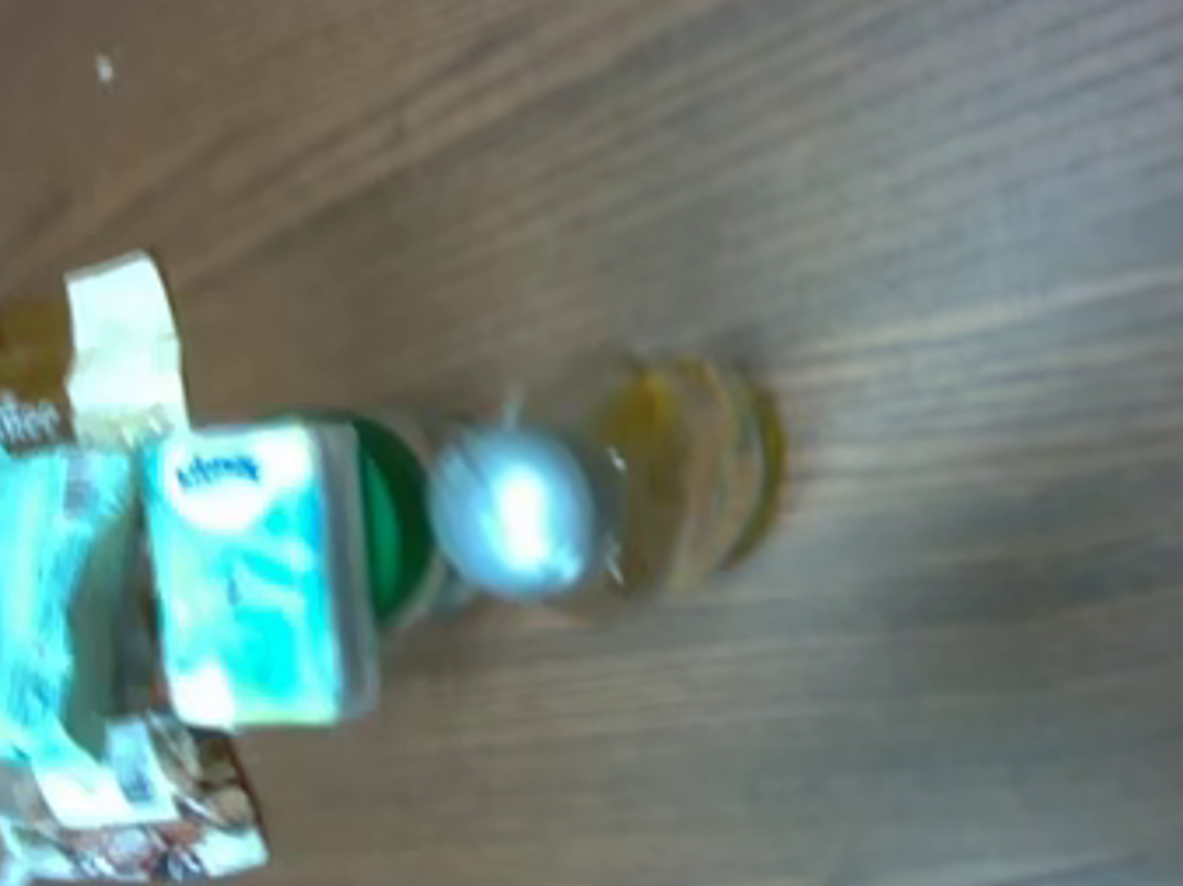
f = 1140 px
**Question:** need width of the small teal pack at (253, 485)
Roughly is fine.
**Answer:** It's about 5 centimetres across.

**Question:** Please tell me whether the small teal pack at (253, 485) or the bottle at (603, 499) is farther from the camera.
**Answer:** the small teal pack

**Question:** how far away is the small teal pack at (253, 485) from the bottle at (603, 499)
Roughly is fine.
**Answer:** 11 centimetres

